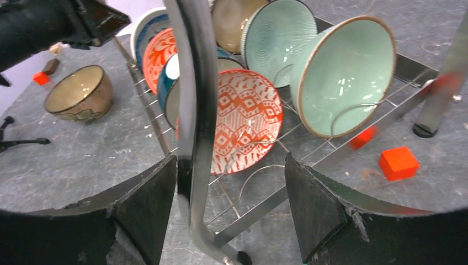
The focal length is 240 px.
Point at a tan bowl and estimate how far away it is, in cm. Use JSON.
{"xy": [75, 95], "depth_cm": 50.4}
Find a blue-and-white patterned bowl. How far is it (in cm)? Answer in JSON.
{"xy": [153, 22], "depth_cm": 34.4}
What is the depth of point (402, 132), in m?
0.286
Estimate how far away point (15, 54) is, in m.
0.275
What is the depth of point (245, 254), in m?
0.255
